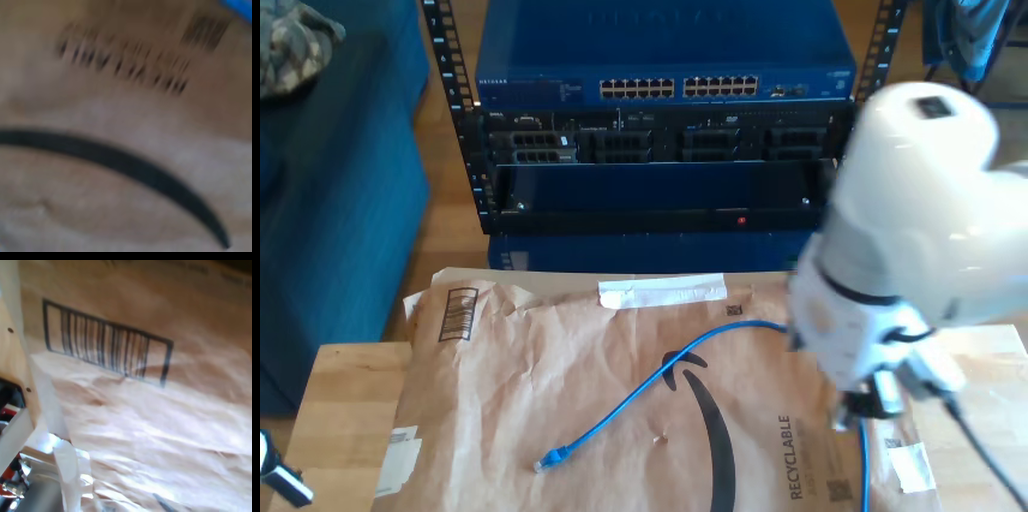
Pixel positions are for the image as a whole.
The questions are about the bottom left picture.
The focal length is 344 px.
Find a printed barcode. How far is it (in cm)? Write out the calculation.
Pixel: (106, 344)
Edge pixels: (43, 324), (169, 365)
Span in pixels = sqrt((169 - 43)^2 + (365 - 324)^2) = 133 px
Physical span: about 7.6 cm
Distance from the camera = focal length * physical span / span in pixels = 344 * 7.6 / 133 = 19.7 cm
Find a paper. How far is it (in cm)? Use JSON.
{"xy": [208, 410], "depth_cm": 21.4}
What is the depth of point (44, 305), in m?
0.189
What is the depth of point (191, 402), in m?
0.213
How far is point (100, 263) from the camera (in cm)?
16.7
